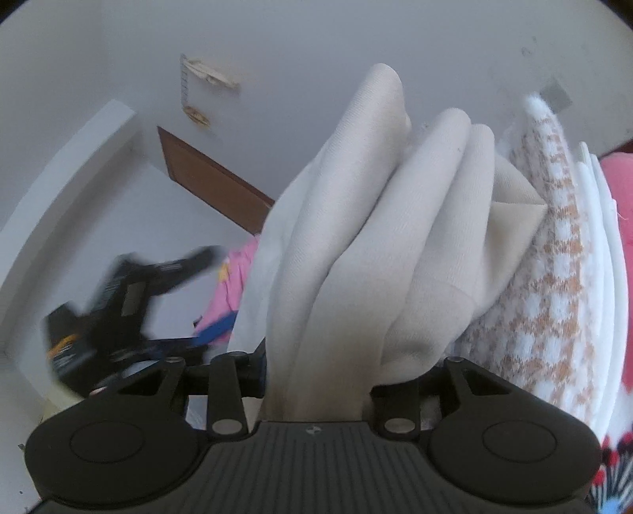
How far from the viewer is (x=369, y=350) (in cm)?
6.8

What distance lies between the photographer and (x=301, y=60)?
90.0 cm

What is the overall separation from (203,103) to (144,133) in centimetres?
114.3

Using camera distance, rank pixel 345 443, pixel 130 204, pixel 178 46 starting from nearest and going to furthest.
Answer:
pixel 345 443
pixel 178 46
pixel 130 204

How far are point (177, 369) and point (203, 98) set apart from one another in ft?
5.547

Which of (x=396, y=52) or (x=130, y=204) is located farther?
(x=130, y=204)

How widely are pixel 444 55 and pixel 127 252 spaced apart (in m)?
2.827

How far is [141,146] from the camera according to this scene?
2.324 meters

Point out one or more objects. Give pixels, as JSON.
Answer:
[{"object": "cream white garment", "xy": [356, 245]}]

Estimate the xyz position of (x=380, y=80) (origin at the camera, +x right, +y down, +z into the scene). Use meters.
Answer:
(0.020, -0.058, 0.073)

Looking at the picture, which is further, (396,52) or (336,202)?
(396,52)

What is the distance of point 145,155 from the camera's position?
247.8 centimetres

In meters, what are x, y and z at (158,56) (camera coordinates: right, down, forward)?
(-0.870, -1.216, 1.159)

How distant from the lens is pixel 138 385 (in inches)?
2.79

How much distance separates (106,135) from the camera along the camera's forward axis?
176.6 cm

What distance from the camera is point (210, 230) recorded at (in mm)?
2702

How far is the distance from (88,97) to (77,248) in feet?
4.761

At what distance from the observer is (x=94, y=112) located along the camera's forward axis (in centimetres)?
173.7
